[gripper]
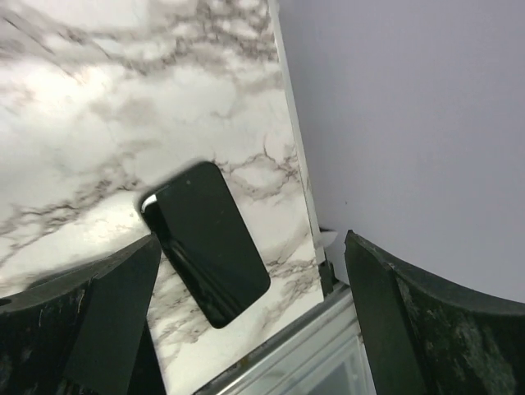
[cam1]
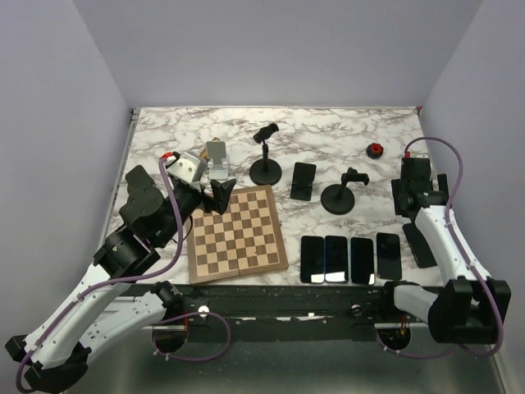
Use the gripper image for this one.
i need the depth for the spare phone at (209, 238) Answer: 10.9 in.
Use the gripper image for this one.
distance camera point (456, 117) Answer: Maybe 9.3 in.
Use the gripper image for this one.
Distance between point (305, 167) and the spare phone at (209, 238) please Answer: My estimate is 5.3 in.
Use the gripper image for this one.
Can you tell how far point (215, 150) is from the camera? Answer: About 10.7 in from the camera.
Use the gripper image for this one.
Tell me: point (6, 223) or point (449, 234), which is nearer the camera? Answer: Point (6, 223), I think.
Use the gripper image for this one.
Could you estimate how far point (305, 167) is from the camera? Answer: Its depth is about 13.7 in.
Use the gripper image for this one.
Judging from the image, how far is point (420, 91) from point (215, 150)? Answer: About 6.7 in.
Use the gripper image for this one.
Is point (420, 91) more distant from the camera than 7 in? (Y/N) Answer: Y.
